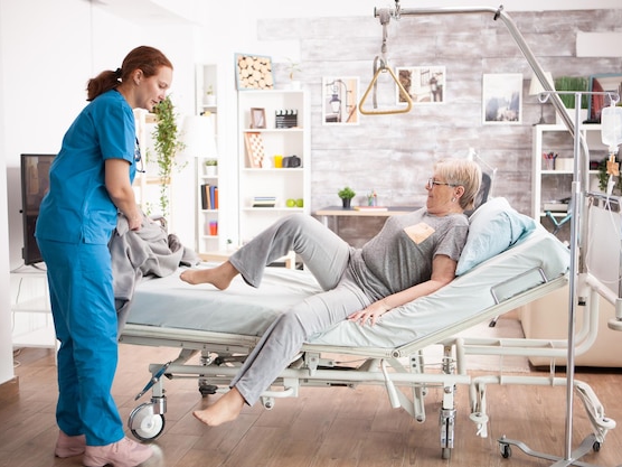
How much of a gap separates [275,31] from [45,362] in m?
3.80

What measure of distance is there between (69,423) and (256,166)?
14.0 ft

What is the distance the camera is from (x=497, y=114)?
22.2ft

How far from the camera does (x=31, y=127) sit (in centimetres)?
485

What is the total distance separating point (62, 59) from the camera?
5160 millimetres

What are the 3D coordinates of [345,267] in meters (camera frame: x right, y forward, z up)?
(0.13, 3.26, -0.13)

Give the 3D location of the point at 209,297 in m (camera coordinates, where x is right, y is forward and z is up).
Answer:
(-0.37, 3.01, -0.23)

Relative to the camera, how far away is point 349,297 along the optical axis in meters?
3.06

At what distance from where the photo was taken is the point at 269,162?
23.0ft

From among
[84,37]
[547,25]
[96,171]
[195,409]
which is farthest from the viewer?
[547,25]

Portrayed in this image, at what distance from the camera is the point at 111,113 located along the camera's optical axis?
9.11 ft

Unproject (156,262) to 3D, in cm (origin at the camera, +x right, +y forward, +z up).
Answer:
(-62, 331, -12)

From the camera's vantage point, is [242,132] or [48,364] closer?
[48,364]

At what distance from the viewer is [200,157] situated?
6.51 m

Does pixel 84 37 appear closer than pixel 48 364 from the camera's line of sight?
No

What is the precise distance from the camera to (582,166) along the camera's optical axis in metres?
2.84

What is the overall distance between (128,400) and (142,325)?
0.80 metres

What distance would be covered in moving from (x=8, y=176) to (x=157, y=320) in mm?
2005

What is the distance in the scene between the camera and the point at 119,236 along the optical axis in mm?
3019

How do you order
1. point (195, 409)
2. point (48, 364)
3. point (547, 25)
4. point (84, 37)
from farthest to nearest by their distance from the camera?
1. point (547, 25)
2. point (84, 37)
3. point (48, 364)
4. point (195, 409)

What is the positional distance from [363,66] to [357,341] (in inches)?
175

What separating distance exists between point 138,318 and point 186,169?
3.94 metres
